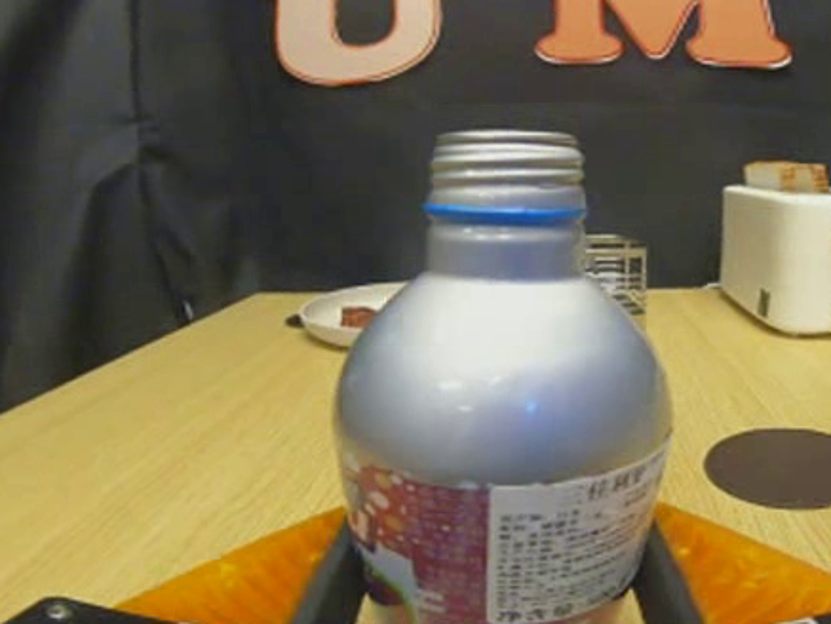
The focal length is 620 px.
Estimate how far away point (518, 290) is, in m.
0.11
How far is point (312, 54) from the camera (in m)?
0.90
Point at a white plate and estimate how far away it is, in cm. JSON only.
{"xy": [347, 312], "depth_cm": 65.4}
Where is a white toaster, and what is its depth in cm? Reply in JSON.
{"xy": [807, 255], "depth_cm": 52.4}
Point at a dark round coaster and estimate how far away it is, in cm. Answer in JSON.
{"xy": [790, 470], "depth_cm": 30.3}
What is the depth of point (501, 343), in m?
0.10
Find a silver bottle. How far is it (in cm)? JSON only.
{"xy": [502, 423], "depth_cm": 9.7}
